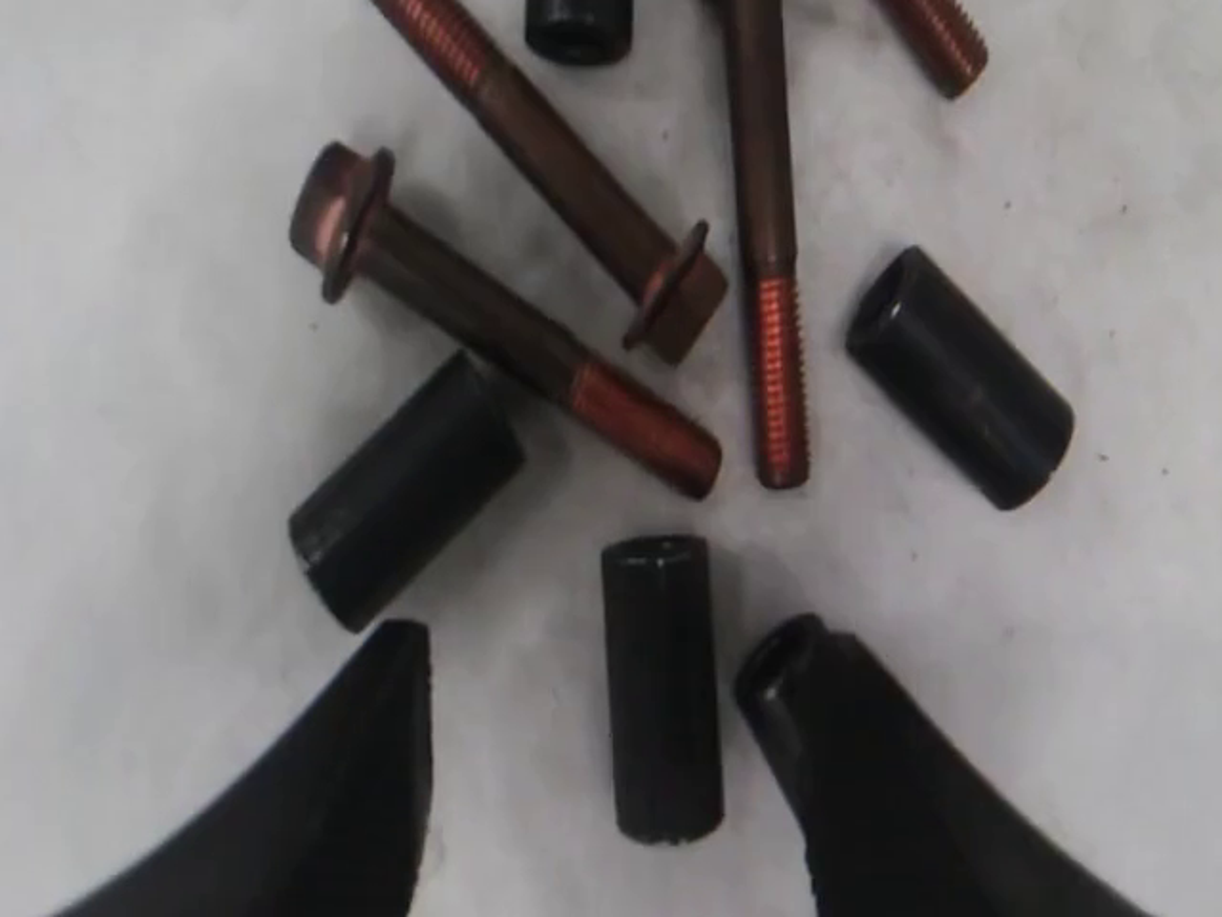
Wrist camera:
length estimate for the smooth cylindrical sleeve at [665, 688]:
4.3 cm.
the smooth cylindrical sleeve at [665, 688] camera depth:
13.3 cm.
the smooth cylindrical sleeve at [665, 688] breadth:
1.6 cm.
